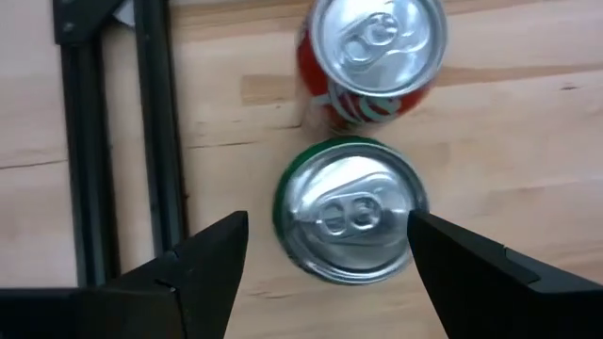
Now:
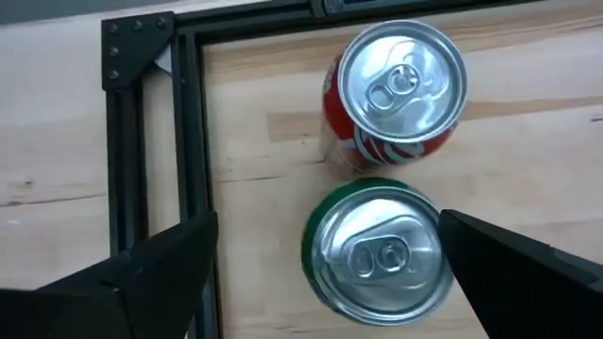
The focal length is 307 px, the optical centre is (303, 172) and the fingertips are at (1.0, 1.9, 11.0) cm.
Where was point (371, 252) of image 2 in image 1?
[343, 210]
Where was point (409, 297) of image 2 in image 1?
[380, 255]
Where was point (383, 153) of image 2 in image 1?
[359, 110]
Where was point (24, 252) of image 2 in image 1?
out of view
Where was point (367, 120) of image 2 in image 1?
[342, 72]
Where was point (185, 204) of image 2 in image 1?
[152, 172]
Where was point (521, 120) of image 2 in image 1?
[498, 87]
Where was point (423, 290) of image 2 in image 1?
[394, 249]
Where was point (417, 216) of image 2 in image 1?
[392, 173]
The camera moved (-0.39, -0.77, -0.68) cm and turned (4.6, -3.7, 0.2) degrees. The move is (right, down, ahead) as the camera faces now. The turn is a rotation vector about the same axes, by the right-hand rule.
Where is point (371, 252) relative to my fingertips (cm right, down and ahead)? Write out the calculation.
In image 1: (343, 210)
Lens distortion: small
With the camera's turn undone = (343, 210) rotated by (-4.6, 3.7, -0.2) degrees = (364, 236)
Disparity in y = 236 − 252 = -16 px
Pixels from centre = 236 − 172 = 64 px
Depth = (focal length × move down − pixels from centre × move ahead) ÷ disparity = (307 × (-0.77) − 64 × (-0.68)) ÷ (-16) = (-236.39 − (-43.52)) ÷ (-16) = -192.87 ÷ (-16) = 12.1 cm
Right of the camera = (x − centre x) × depth ÷ focal length = (371 − 303) × 12.1 ÷ 307 = 2.7 cm
Down from the camera = (y − centre y) × depth ÷ focal length = (252 − 172) × 12.1 ÷ 307 = 3.2 cm
Offset = (right, down, depth) − fingertips = (2.7, 3.2, 12.1) − (1.0, 1.9, 11.0) = (1.7, 1.3, 1.1) cm
Between the fingers? maybe
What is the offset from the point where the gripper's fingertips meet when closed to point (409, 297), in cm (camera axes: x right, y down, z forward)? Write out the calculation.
In image 1: (380, 255)
Lens distortion: small
With the camera's turn undone = (380, 255) rotated by (-4.6, 3.7, -0.2) degrees = (404, 284)
Disparity in y = 284 − 297 = -13 px
Pixels from centre = 284 − 172 = 112 px
Depth = (focal length × move down − pixels from centre × move ahead) ÷ disparity = (307 × (-0.77) − 112 × (-0.68)) ÷ (-13) = (-236.39 − (-76.16)) ÷ (-13) = -160.23 ÷ (-13) = 12.3 cm
Right of the camera = (x − centre x) × depth ÷ focal length = (409 − 303) × 12.3 ÷ 307 = 4.2 cm
Down from the camera = (y − centre y) × depth ÷ focal length = (297 − 172) × 12.3 ÷ 307 = 5.0 cm
Offset = (right, down, depth) − fingertips = (4.2, 5.0, 12.3) − (1.0, 1.9, 11.0) = (3.2, 3.1, 1.3) cm
Between the fingers? no
